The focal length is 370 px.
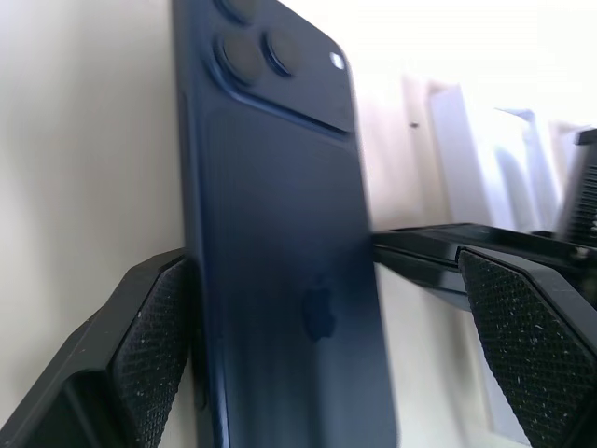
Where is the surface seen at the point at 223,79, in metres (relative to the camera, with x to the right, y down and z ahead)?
(-0.020, -0.039, 0.098)

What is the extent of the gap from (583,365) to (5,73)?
13.3 centimetres

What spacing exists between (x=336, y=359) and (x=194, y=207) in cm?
6.6

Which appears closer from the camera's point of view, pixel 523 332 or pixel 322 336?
pixel 523 332

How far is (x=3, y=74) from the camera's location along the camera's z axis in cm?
8.6

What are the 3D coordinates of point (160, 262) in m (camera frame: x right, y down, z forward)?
(-0.030, 0.008, 0.080)

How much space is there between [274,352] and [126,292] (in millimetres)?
42

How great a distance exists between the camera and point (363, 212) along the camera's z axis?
0.460 ft

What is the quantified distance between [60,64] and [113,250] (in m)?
0.050

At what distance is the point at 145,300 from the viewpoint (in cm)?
6.8

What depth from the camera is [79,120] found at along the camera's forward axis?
0.308 feet

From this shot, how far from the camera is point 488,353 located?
88mm

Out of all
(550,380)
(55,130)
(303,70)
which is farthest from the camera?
(303,70)

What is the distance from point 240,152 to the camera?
3.83 inches

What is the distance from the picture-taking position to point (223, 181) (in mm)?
92

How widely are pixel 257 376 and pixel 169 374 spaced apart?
0.071ft

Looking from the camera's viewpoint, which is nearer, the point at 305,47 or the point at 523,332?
the point at 523,332

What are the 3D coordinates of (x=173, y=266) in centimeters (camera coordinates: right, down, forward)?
(-2.7, 0.9, 7.9)

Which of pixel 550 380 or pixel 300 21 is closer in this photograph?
pixel 550 380

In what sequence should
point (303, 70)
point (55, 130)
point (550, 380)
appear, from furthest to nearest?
point (303, 70) → point (55, 130) → point (550, 380)

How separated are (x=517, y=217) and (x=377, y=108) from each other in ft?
0.415

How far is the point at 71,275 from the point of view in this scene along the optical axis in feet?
0.287

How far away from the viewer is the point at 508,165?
24.5 centimetres
